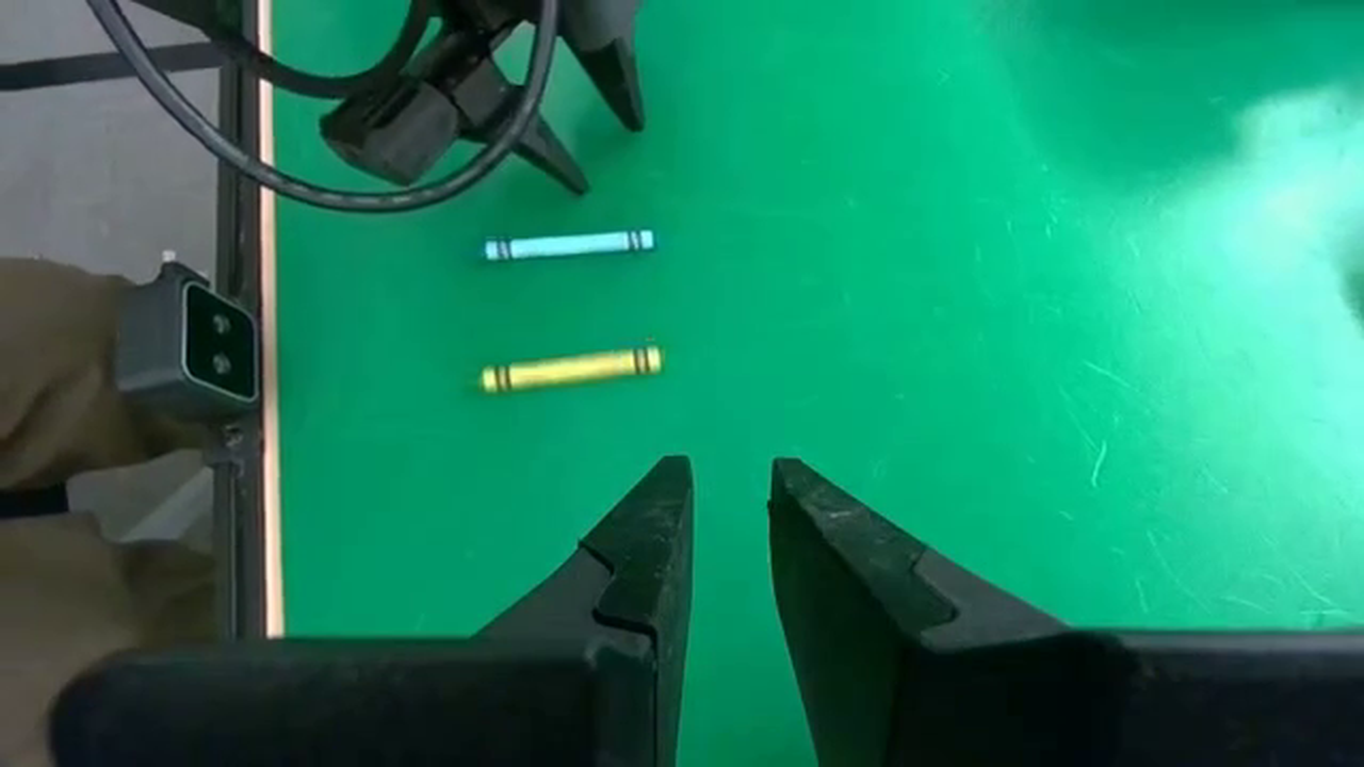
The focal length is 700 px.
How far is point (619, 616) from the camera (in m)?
0.062
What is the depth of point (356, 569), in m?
0.280
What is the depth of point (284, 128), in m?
0.350
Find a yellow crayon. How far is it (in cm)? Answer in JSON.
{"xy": [561, 371], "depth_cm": 30.6}
